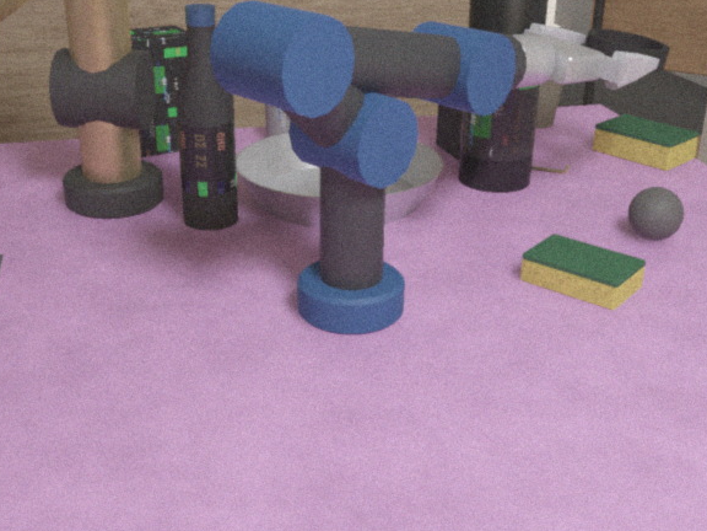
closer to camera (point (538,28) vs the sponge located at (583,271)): sponge located at (583,271)
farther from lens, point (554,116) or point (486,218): point (554,116)
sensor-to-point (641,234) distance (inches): 39.6
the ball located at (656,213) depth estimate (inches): 38.8
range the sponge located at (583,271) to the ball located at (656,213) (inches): 6.1
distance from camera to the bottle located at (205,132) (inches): 38.6
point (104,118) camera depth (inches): 40.1
